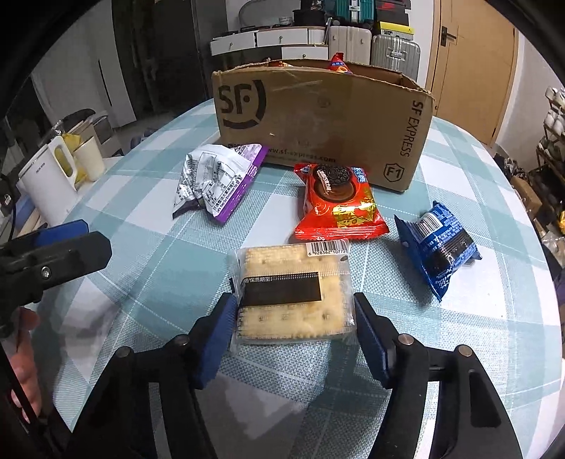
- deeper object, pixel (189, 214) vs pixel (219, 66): Pixel (219, 66).
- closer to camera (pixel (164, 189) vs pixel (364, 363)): Pixel (364, 363).
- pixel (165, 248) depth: 16.0 centimeters.
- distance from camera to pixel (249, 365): 10.7 centimeters.
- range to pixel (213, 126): 32.0 centimeters.
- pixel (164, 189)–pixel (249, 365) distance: 20.8 centimeters.
